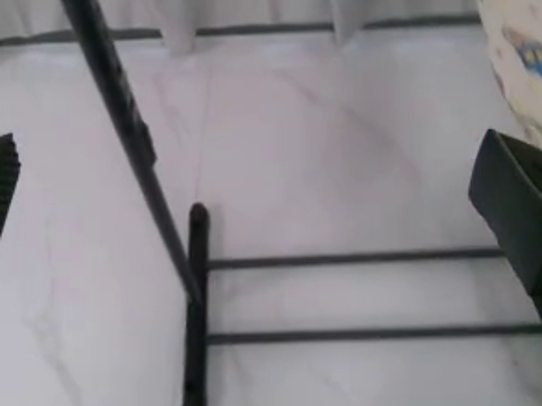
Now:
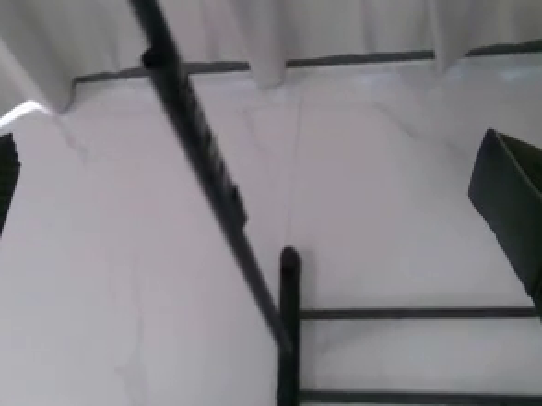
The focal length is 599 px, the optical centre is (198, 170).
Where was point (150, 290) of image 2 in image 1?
[62, 248]
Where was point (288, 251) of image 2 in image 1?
[197, 207]
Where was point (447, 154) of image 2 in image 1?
[344, 117]
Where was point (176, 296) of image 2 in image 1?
[88, 252]
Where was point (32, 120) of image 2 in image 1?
out of view
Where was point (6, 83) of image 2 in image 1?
out of view
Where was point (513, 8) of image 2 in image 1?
out of view
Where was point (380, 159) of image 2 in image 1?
[284, 122]
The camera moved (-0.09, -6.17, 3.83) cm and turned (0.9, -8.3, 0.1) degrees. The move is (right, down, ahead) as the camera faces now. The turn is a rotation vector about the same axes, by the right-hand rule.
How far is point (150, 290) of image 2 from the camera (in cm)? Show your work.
In image 1: (62, 248)
Lens distortion: small
With the camera's turn undone = (62, 248) rotated by (-0.9, 8.3, -0.1) degrees = (151, 256)
Shift in y = 256 − 290 = -34 px
Pixels from centre = 256 − 170 = 86 px
Depth = (focal length × move down − pixels from centre × move ahead) / shift = (599 × (-6.17) − 86 × 3.83) / (-34) = (-3695.83 − 329.38) / (-34) = -4025.21 / (-34) = 118.4 cm
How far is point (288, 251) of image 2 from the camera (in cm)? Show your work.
In image 1: (197, 207)
Lens distortion: small
With the camera's turn undone = (197, 207) rotated by (-0.9, 8.3, -0.1) degrees = (284, 217)
Shift in y = 217 − 251 = -34 px
Pixels from centre = 217 − 170 = 47 px
Depth = (focal length × move down − pixels from centre × move ahead) / shift = (599 × (-6.17) − 47 × 3.83) / (-34) = (-3695.83 − 180.01) / (-34) = -3875.84 / (-34) = 114.0 cm
